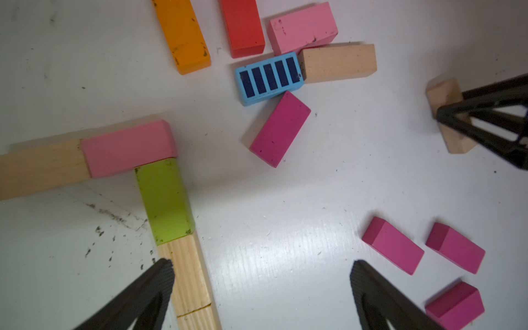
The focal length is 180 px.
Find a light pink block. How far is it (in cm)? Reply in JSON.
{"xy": [128, 149], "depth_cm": 14.1}
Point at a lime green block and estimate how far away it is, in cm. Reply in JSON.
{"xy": [164, 200], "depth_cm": 14.5}
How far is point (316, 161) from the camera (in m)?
0.182
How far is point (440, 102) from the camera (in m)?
0.198
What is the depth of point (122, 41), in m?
0.150
